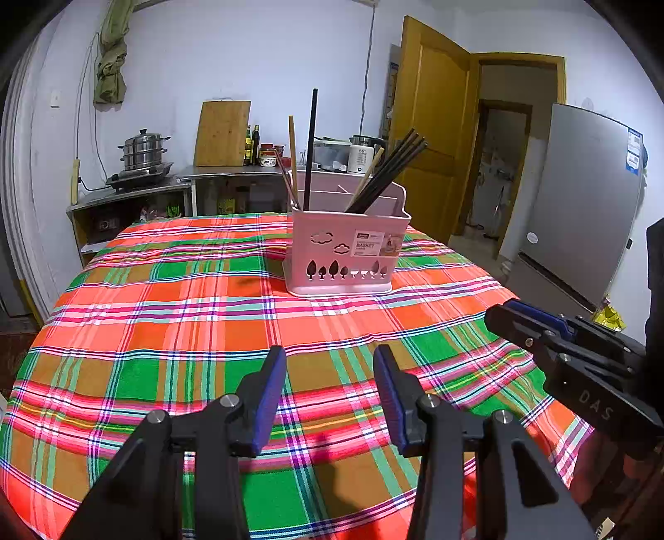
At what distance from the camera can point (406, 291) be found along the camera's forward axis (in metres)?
0.351

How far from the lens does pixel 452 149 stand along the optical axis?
5.126 ft

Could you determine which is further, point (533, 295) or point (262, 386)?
point (533, 295)

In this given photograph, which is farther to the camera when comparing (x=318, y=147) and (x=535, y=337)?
(x=318, y=147)

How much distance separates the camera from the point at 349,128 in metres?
1.577

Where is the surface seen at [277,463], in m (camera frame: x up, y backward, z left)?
(-0.122, -0.142, 0.035)

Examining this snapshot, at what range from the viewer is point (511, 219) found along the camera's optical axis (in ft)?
7.610

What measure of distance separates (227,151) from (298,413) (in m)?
1.572

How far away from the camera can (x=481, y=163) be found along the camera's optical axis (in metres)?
2.819

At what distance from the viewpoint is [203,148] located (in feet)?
4.180

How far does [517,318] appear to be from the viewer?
0.406 ft

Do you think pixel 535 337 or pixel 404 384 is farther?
pixel 535 337

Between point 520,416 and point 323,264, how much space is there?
280 mm

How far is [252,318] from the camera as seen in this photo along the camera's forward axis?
0.265 m

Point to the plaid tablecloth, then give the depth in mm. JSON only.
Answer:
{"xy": [174, 332], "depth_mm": 225}

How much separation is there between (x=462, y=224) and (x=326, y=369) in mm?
3476

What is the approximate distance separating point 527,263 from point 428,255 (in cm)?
82.2

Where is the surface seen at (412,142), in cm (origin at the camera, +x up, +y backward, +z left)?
(15.1, -23.0, -9.0)
